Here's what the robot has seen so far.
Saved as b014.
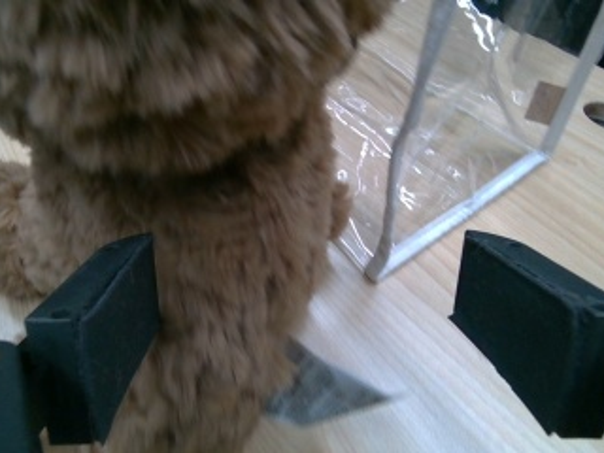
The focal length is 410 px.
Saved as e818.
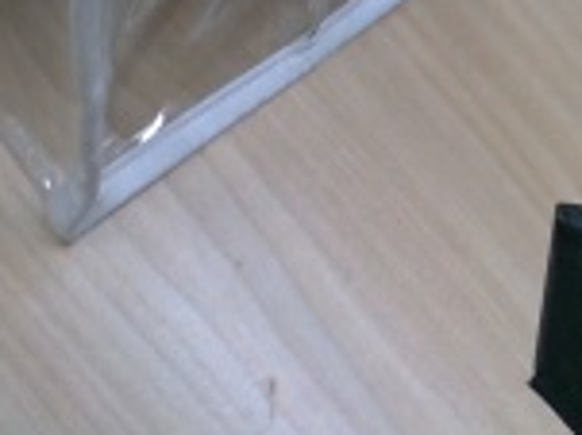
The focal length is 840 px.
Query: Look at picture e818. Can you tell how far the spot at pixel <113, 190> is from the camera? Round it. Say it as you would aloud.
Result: twenty-one centimetres
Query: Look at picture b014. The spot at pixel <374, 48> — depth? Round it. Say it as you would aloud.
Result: forty-four centimetres
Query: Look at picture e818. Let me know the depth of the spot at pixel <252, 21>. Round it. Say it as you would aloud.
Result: twenty-five centimetres
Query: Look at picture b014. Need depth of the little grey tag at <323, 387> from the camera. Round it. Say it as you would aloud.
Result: twenty centimetres
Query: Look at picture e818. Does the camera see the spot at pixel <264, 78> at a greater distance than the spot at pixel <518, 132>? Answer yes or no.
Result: no
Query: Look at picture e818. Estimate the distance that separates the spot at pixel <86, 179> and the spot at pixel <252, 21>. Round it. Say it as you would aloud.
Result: nine centimetres
